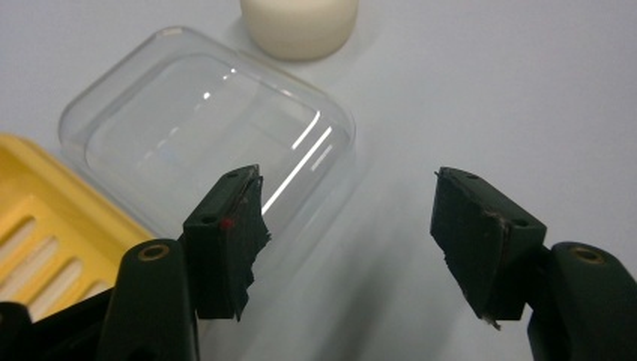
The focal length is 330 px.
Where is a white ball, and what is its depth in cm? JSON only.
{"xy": [299, 29], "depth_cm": 16.7}
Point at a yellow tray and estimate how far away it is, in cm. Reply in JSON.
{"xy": [69, 235], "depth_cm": 14.6}
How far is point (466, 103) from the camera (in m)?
0.171
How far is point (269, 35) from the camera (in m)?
0.173
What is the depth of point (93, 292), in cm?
13.5
